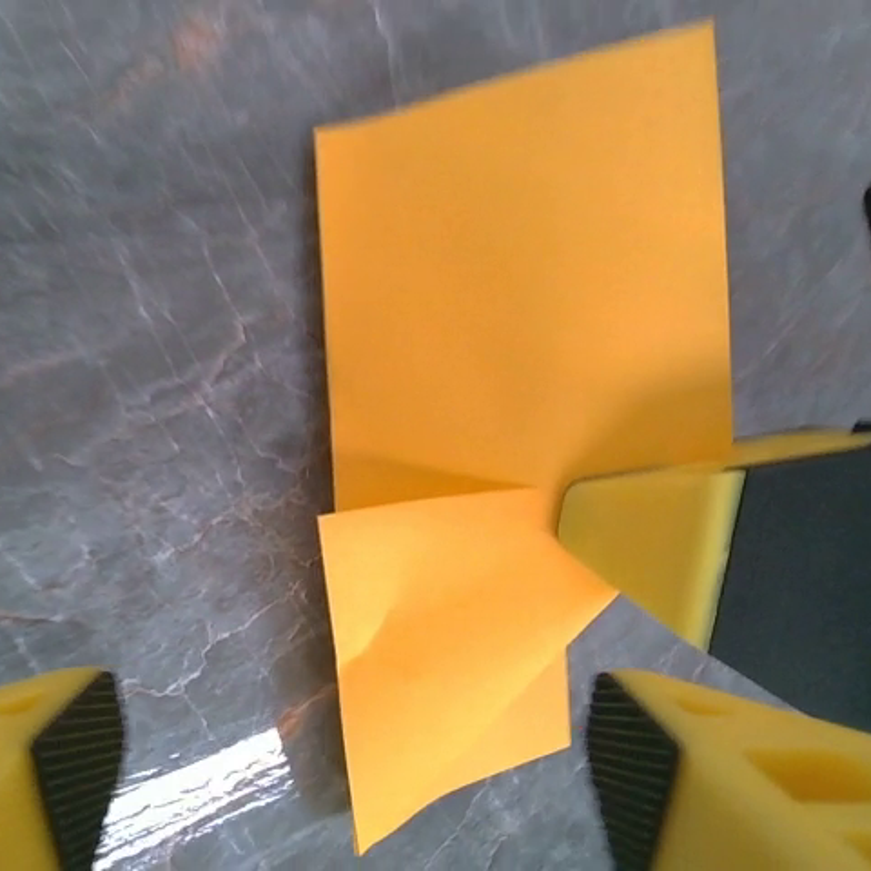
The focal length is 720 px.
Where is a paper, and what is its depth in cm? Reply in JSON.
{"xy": [525, 273], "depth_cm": 17.2}
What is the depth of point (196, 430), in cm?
17.7
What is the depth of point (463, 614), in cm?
17.5
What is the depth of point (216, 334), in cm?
18.1
